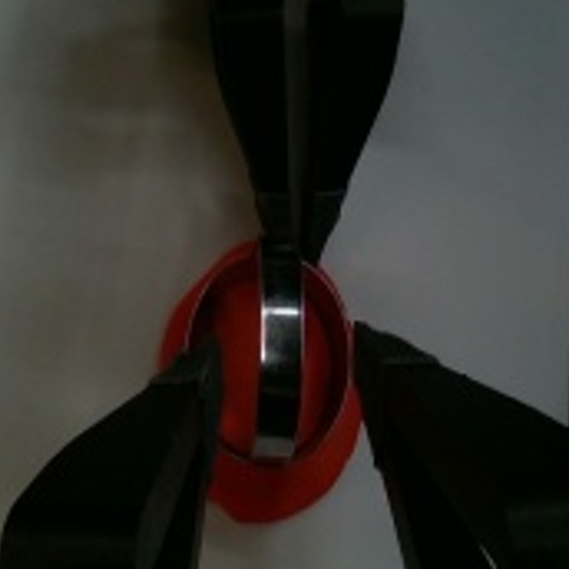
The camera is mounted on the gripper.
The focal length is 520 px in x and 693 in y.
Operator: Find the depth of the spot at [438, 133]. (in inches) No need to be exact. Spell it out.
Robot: nine inches
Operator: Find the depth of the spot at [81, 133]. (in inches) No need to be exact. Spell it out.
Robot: nine inches
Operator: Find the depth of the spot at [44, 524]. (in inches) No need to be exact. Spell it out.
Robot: three inches
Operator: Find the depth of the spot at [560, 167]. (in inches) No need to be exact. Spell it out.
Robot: ten inches
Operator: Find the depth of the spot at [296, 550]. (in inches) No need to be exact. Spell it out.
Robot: eight inches
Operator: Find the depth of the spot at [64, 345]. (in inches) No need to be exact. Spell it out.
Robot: eight inches
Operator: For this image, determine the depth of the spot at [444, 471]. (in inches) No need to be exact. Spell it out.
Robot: four inches
